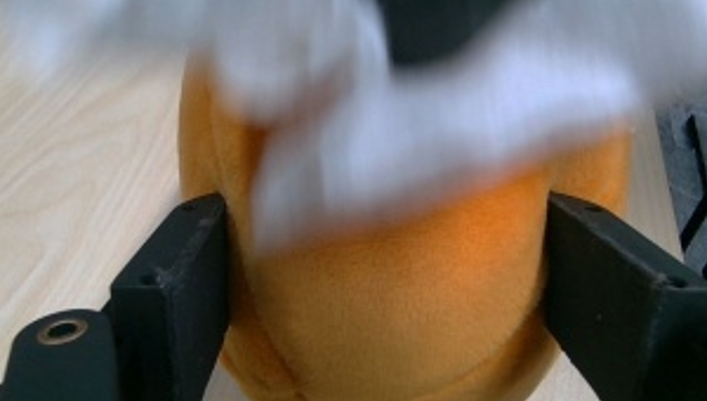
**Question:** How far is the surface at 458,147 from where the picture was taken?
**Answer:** 7.6 centimeters

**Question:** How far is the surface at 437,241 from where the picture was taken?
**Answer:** 7.8 centimeters

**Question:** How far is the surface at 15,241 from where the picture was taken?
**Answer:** 17.3 centimeters

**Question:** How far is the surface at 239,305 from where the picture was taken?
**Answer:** 8.8 centimeters

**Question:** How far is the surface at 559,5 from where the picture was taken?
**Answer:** 7.8 centimeters

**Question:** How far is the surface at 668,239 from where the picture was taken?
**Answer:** 20.9 centimeters

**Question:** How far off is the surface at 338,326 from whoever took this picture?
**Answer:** 8.0 centimeters

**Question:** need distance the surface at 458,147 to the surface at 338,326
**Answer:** 3.3 centimeters

